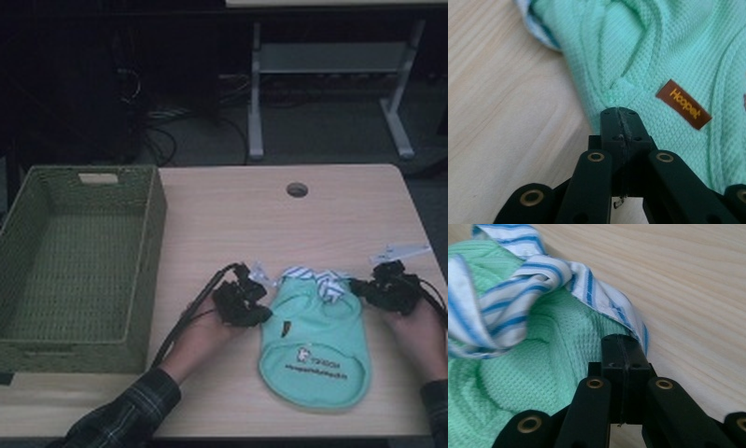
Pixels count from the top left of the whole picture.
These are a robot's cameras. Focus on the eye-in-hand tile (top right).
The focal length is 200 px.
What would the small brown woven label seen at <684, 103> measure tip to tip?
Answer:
2.8 centimeters.
